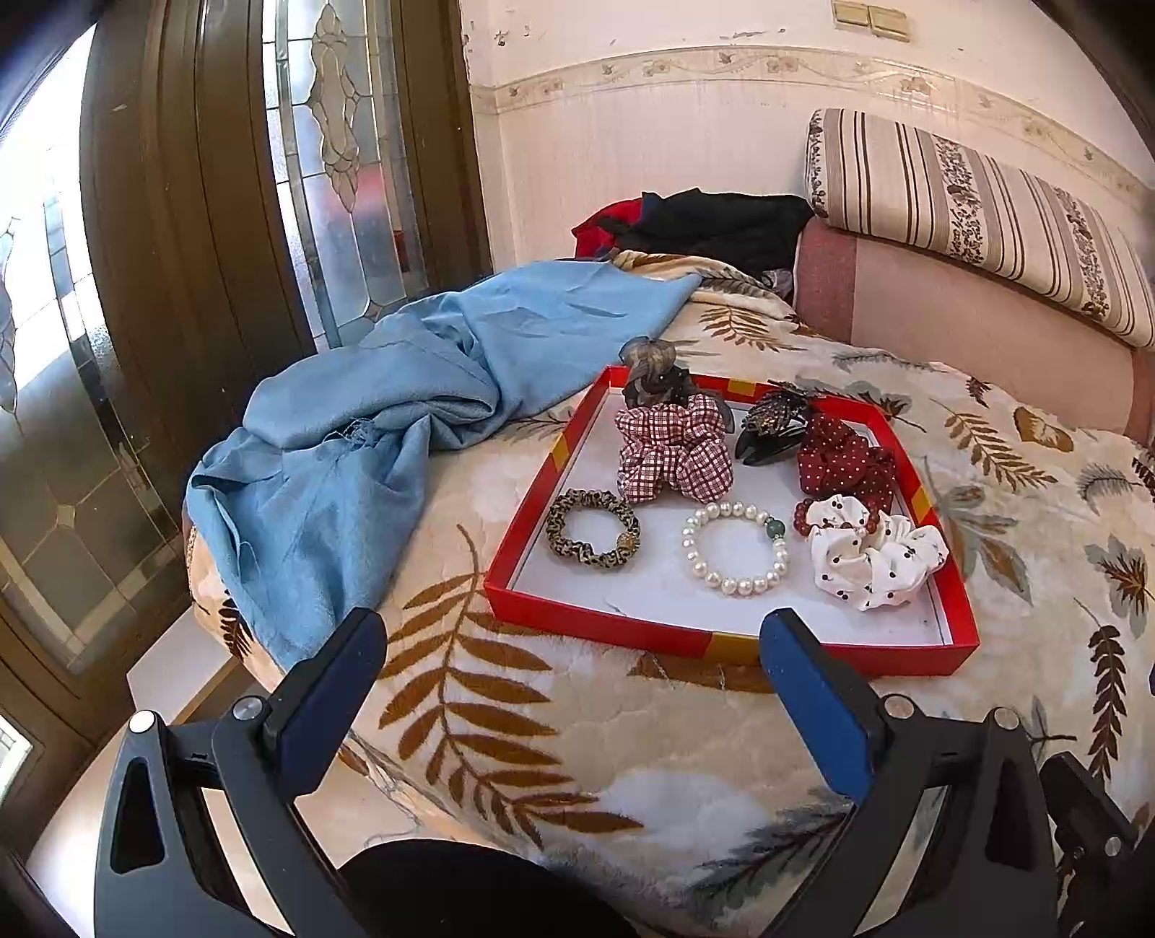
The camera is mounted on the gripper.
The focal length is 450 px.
Assuming the lens faces south, is the cream scrunchie near (880, 568) west or east of the pink checked scrunchie near (676, 447)?
west
If the cream scrunchie near (880, 568) were pushed straight away from the pink checked scrunchie near (676, 447), which way would it move from the camera's view, left or right?
right
